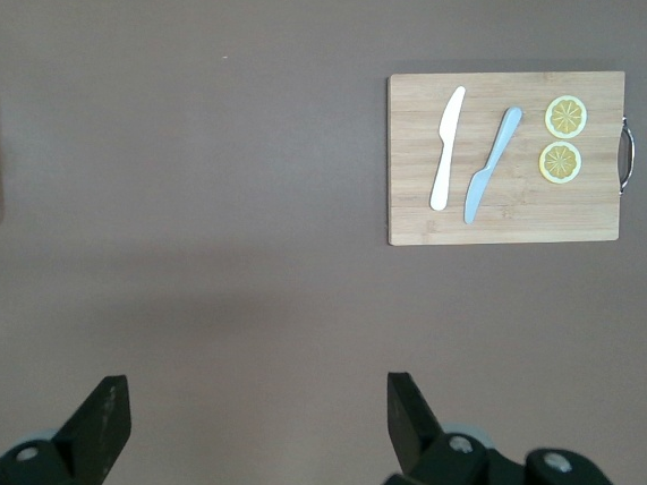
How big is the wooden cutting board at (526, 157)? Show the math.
Real span: about 32.6 cm
Edge pixels: (389, 159), (617, 157)
Span in the image = sqrt((617 - 389)^2 + (159 - 157)^2) = 228 px
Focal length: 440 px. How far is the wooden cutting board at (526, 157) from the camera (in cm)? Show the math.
Distance from the camera = focal length * real span / span in the image = 440 * 32.6 / 228 = 62.9 cm
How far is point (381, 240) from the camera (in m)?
0.634
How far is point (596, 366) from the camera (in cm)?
65.1
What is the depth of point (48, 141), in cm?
61.8
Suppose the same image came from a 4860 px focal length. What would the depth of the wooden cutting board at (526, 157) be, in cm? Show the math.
Distance from the camera = focal length * real span / span in the image = 4860 * 32.6 / 228 = 694.9 cm
